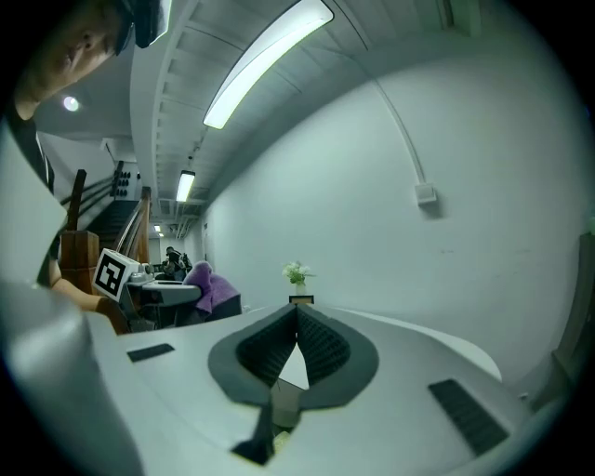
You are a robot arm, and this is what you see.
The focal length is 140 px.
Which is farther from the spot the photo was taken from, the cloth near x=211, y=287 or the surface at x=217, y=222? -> the surface at x=217, y=222
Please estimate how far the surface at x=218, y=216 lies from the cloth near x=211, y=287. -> 2.36m
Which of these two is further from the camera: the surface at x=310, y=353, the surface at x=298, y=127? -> the surface at x=298, y=127
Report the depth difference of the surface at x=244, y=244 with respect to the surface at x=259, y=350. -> 1.50m
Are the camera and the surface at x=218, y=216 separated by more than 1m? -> yes
